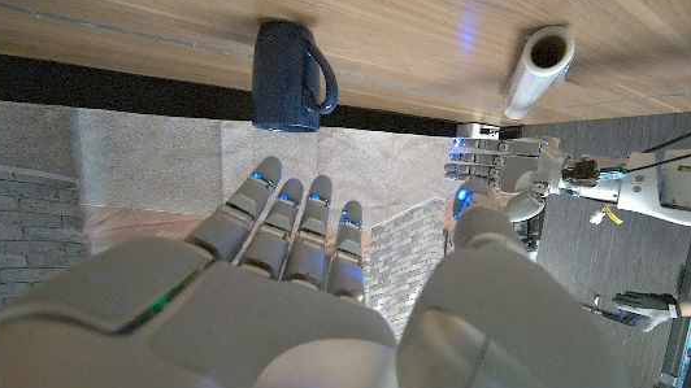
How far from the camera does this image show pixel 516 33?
325 mm

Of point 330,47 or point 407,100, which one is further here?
point 407,100

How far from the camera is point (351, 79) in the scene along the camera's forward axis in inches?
21.63

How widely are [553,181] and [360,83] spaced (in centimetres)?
37.4

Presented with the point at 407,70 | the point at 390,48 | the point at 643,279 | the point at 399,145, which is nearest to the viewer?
the point at 390,48

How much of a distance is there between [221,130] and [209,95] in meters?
0.087

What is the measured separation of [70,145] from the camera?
0.528m

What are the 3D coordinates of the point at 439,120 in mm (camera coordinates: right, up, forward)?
(307, 220, 941)

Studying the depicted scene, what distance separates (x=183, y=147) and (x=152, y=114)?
0.271ft

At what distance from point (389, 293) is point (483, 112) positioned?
558 millimetres

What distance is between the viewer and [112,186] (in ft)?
1.825

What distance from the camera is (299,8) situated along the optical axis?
30.4cm

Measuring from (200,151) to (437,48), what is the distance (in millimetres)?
488

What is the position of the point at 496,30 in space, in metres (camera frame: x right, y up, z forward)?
(0.168, 0.167, 0.325)

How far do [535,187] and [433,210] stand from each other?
473mm

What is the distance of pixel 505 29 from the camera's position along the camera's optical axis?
0.321 meters

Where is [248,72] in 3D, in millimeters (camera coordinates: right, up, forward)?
(-173, 201, 536)

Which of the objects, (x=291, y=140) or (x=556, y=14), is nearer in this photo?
(x=556, y=14)

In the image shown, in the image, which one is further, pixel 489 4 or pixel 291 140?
pixel 291 140

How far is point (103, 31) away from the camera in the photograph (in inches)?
15.40

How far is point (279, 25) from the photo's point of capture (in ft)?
1.086

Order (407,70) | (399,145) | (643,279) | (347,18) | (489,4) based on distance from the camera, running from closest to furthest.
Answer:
(489,4) < (347,18) < (407,70) < (399,145) < (643,279)

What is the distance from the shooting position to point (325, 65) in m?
0.321
